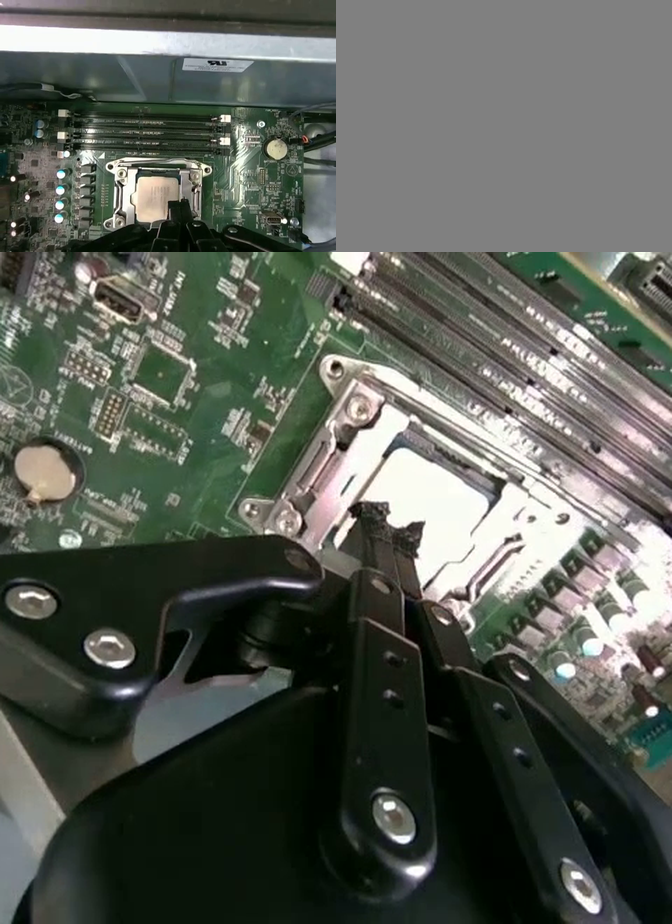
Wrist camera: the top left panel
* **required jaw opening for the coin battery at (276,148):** 0.023 meters
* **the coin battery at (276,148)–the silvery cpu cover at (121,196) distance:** 0.155 meters
